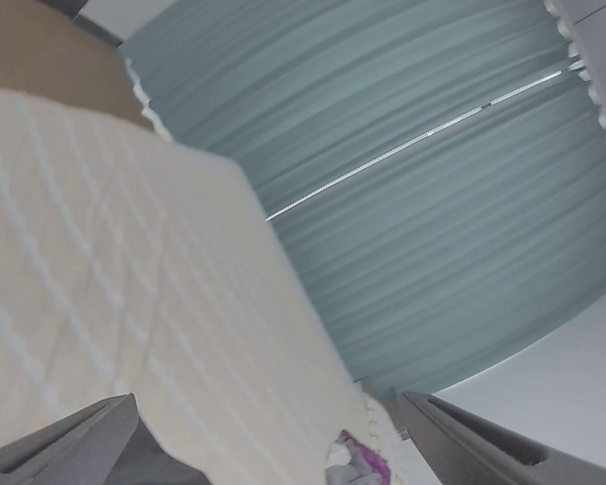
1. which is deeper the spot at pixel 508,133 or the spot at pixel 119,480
the spot at pixel 508,133
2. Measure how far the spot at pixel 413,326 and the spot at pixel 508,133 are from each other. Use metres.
1.39 meters
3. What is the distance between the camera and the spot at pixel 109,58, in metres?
1.49 meters
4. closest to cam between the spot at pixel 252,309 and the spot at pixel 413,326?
the spot at pixel 252,309
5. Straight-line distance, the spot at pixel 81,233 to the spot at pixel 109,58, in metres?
1.96 meters
